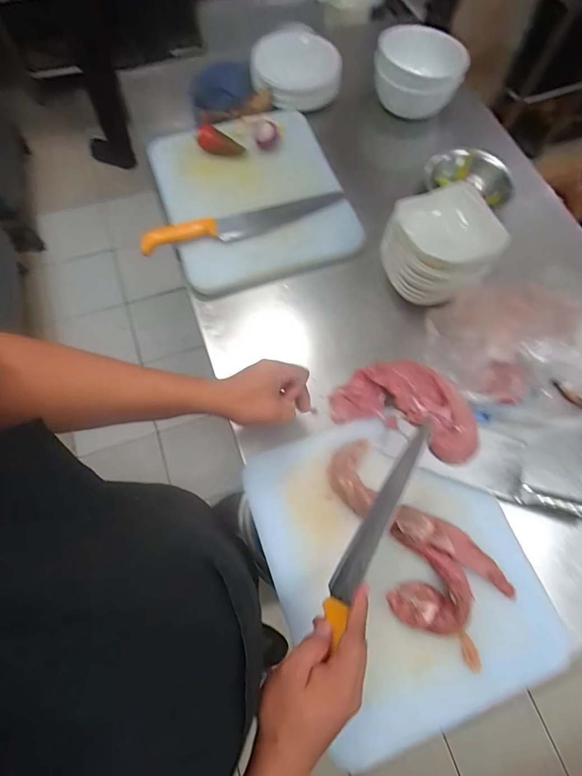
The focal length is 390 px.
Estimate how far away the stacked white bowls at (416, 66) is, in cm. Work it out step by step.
Opposite edges: (373, 65), (469, 65)
True size ≈ 21.7 cm
Size in the image = 469 − 373 = 96 px
Depth = focal length × true size / size in the image = 390 × 21.7 / 96 = 88.2 cm
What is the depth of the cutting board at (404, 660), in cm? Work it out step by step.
Opposite edges: (344, 424), (453, 728)
True size ≈ 44.5 cm
Size in the image = √((453 − 344)² + (728 − 424)²) = 323 px
Depth = focal length × true size / size in the image = 390 × 44.5 / 323 = 53.7 cm
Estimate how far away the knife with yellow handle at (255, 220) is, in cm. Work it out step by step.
Opposite edges: (140, 241), (341, 200)
True size ≈ 38.1 cm
Size in the image = √((341 − 140)² + (241 − 200)²) = 205 px
Depth = focal length × true size / size in the image = 390 × 38.1 / 205 = 72.5 cm
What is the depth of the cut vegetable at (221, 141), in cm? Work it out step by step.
Opposite edges: (197, 128), (240, 156)
True size ≈ 10.5 cm
Size in the image = √((240 − 197)² + (156 − 128)²) = 51 px
Depth = focal length × true size / size in the image = 390 × 10.5 / 51 = 80.3 cm
